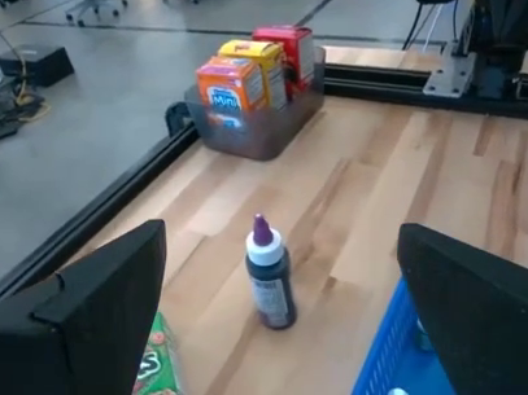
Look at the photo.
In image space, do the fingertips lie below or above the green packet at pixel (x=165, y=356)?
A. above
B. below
A
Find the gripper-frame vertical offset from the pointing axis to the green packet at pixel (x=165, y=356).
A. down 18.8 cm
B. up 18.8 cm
A
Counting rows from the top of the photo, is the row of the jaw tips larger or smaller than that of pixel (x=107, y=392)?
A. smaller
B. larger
A
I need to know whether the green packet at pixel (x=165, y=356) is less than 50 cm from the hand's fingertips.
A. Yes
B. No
A
